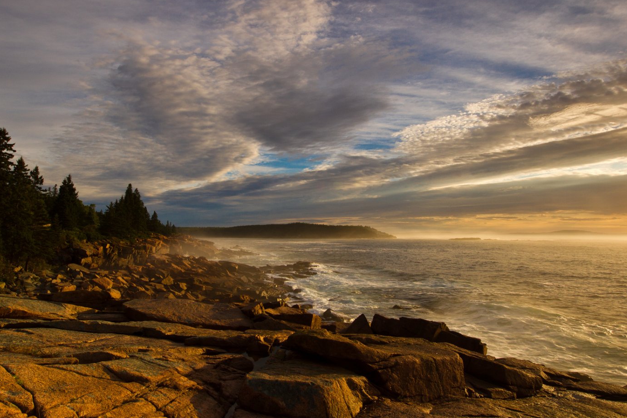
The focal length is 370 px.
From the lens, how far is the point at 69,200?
56029 millimetres

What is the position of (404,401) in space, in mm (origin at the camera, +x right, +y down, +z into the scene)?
(2063, 4429, 9139)

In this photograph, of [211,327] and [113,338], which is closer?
[113,338]

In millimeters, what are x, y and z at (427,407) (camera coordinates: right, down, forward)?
(2589, 4517, 9099)

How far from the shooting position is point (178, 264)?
4136 centimetres

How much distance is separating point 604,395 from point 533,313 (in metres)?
14.3

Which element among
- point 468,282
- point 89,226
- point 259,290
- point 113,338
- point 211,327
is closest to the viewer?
point 113,338

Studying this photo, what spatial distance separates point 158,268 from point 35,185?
41.8 metres

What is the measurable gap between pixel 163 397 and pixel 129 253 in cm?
4648

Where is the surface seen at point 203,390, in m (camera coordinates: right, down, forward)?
(-2.45, 3.96, 8.46)

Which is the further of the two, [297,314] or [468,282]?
[468,282]

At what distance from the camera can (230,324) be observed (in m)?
14.3

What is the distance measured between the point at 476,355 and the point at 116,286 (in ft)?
68.8

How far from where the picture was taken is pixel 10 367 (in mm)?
7205

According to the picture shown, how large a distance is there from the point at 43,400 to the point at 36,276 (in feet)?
97.5

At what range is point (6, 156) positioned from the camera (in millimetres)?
39649

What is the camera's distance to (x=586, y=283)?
3884 cm

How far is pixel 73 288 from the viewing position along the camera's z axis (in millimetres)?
19481

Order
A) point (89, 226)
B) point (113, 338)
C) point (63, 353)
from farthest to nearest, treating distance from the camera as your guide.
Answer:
1. point (89, 226)
2. point (113, 338)
3. point (63, 353)

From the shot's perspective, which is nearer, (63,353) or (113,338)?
(63,353)

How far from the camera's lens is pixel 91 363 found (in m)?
8.56

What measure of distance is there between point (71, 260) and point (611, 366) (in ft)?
148

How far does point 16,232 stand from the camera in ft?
108
